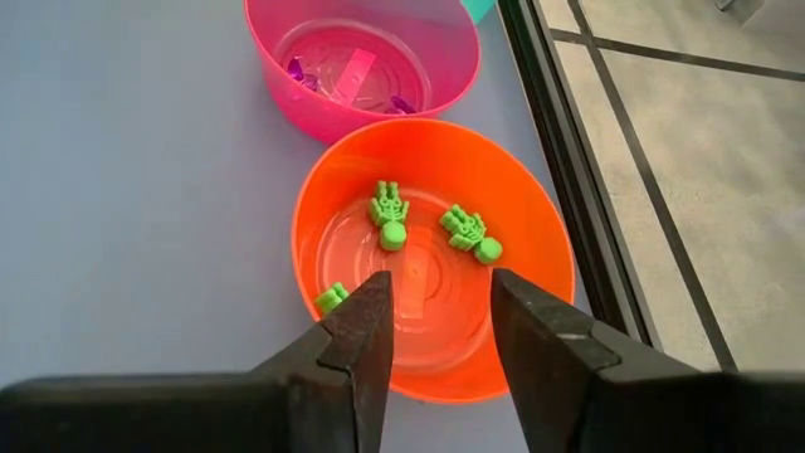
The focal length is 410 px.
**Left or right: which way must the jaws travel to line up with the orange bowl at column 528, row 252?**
right

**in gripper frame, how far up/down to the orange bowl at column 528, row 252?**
1.0 inches down

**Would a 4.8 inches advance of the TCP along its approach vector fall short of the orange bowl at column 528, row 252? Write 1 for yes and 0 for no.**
0

